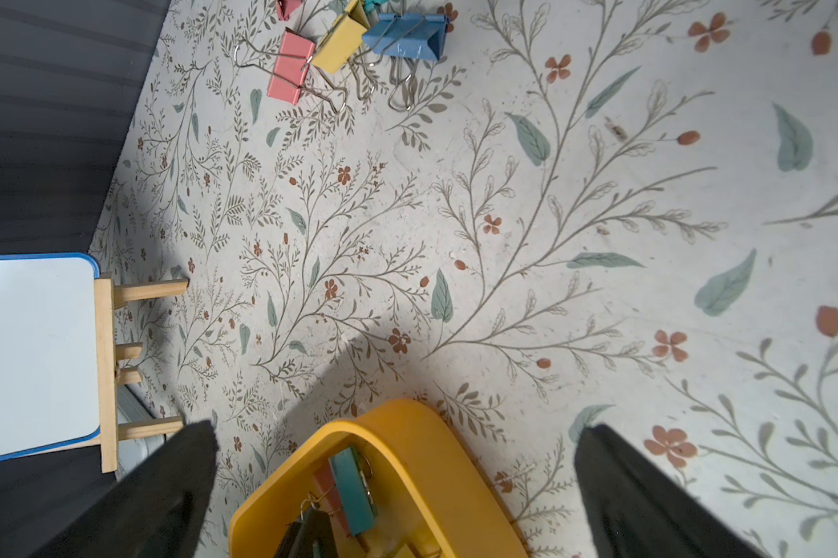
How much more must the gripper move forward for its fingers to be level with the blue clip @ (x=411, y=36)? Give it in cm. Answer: 19.8 centimeters
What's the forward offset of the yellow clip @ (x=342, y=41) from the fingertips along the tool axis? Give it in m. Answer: 0.236 meters
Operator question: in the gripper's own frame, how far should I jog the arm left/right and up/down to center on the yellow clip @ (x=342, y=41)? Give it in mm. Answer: Left: 43 millimeters, up: 75 millimeters
